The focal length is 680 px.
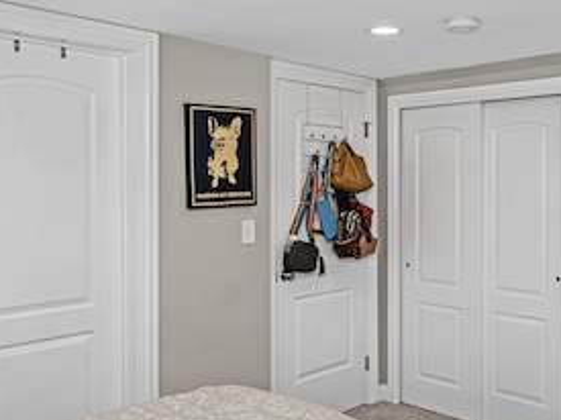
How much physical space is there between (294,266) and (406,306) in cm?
100

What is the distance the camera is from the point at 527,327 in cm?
380

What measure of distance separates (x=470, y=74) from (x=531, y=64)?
16.2 inches

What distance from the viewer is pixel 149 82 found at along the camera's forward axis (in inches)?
129

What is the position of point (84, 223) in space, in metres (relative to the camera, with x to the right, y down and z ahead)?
(-0.86, 0.06, 3.21)

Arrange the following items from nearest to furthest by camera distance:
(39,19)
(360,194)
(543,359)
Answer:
(39,19)
(543,359)
(360,194)

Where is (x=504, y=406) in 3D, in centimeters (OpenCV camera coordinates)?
(135, 118, 394)

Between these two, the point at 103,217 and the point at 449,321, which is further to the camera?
the point at 449,321

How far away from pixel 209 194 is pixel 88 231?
0.62 meters

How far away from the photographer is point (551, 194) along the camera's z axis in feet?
12.0

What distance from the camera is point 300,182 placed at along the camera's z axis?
4.05 m

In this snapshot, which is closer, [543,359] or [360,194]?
[543,359]

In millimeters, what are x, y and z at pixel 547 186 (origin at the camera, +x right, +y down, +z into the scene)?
(1501, -132, 3673)

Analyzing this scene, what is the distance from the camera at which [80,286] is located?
320 centimetres

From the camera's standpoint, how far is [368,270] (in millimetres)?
4480

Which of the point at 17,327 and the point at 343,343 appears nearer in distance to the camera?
the point at 17,327

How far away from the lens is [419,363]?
4395 mm

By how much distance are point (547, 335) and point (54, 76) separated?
9.36ft

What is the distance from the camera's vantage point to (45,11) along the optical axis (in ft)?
9.69

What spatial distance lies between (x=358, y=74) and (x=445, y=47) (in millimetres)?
916

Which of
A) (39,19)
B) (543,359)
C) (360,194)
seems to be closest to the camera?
(39,19)

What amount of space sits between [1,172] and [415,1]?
1808 mm

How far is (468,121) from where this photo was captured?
404 cm
